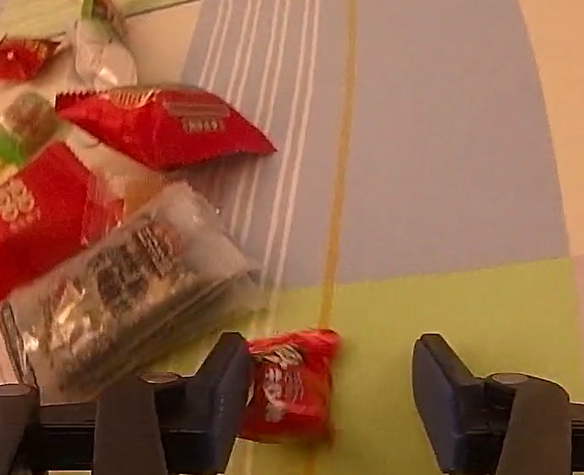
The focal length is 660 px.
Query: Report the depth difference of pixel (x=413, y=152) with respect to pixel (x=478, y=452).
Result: 5.0 inches.
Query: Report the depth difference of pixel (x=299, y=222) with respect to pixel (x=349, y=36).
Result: -2.0 inches.
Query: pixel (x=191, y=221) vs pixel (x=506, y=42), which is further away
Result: Pixel (x=506, y=42).
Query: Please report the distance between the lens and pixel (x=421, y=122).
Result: 8.9 inches.
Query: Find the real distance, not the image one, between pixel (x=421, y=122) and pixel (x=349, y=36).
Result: 2.5 inches.
